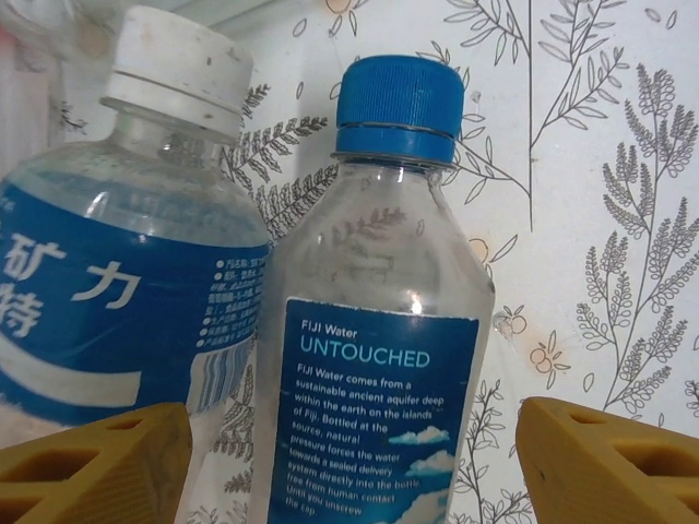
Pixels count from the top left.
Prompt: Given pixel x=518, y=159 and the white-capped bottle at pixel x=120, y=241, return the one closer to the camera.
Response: The white-capped bottle at pixel x=120, y=241

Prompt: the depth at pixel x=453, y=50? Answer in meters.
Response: 0.128 meters

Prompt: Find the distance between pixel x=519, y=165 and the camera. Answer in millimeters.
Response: 132 millimeters

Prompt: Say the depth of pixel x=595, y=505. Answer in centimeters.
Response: 6.6 centimeters

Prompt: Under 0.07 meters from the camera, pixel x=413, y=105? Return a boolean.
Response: False

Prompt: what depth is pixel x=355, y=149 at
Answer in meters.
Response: 0.099 meters

